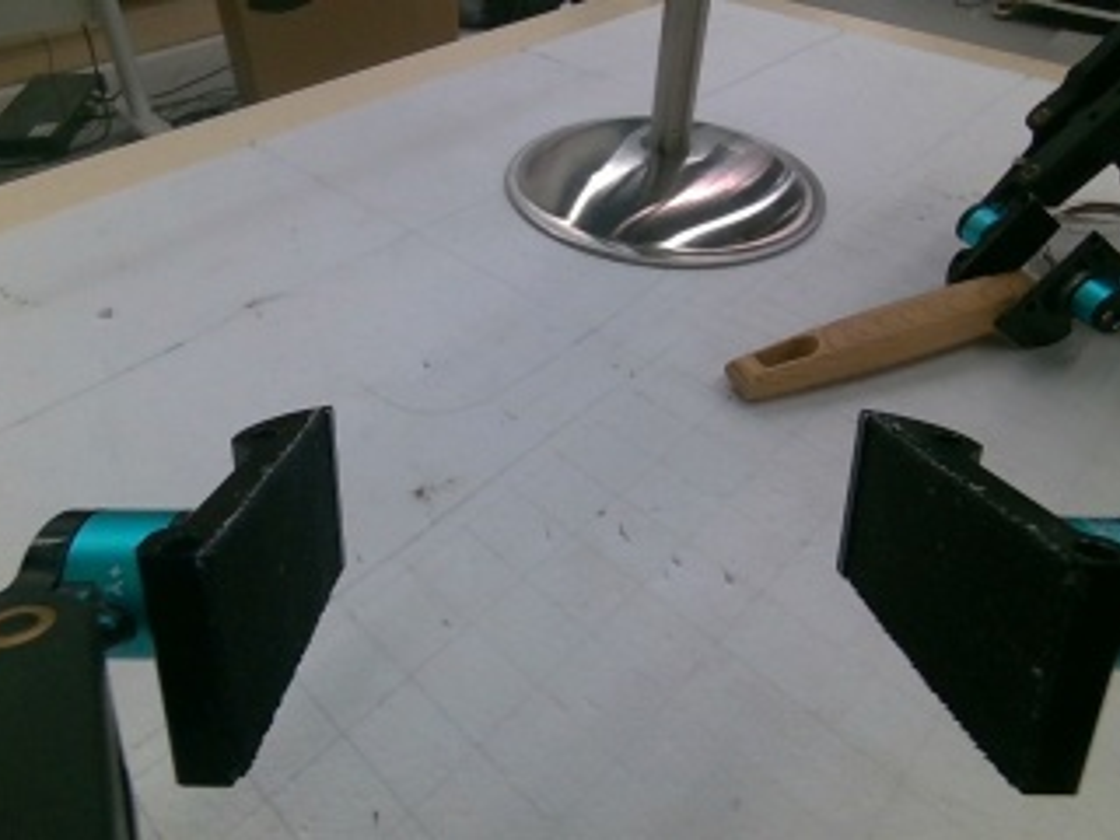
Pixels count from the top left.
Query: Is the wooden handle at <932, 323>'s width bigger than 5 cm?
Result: No
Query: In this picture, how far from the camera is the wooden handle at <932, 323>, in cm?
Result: 26.0
